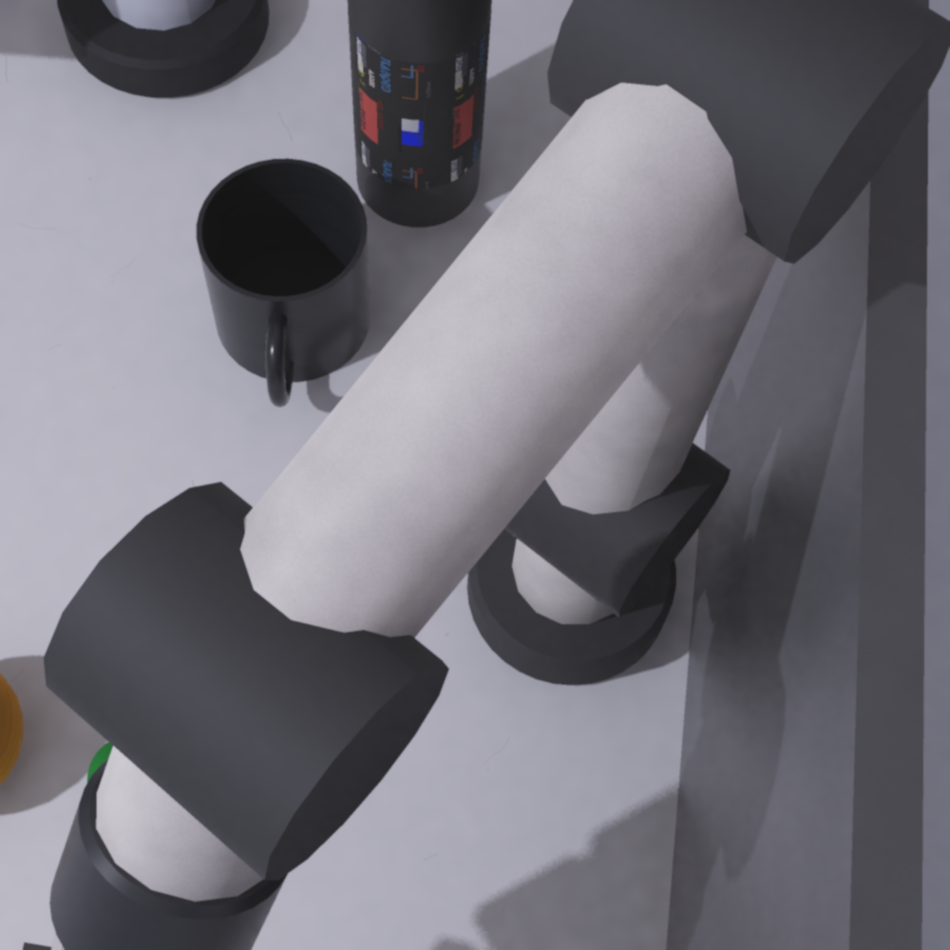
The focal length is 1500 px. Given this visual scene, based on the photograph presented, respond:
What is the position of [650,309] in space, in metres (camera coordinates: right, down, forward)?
(0.052, -0.049, 0.442)

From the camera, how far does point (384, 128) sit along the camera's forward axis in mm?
837

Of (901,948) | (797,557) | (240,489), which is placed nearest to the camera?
(901,948)

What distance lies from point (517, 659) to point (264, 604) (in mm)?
364

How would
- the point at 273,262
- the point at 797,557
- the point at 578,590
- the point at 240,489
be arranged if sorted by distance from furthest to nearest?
the point at 273,262 > the point at 240,489 > the point at 578,590 > the point at 797,557

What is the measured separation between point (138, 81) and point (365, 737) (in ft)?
2.037

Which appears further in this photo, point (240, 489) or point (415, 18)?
point (240, 489)

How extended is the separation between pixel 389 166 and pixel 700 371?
362 mm

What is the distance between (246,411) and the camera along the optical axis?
2.819 feet

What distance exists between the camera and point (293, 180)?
0.839 m

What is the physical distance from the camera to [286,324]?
800mm

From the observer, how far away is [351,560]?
0.432m

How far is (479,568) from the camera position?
787 millimetres

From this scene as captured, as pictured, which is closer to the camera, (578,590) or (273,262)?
(578,590)

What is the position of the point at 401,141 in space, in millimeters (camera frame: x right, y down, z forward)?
(-41, -187, 841)

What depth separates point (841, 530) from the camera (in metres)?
0.491

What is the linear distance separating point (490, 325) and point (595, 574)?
0.251 m

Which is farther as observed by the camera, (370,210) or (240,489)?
(370,210)

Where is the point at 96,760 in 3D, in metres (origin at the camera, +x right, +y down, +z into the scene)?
(-0.185, 0.140, 0.737)

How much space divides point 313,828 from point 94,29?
636 mm

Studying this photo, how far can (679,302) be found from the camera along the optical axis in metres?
0.452

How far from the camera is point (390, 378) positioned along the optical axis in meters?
0.442

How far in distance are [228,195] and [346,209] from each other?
2.56 inches
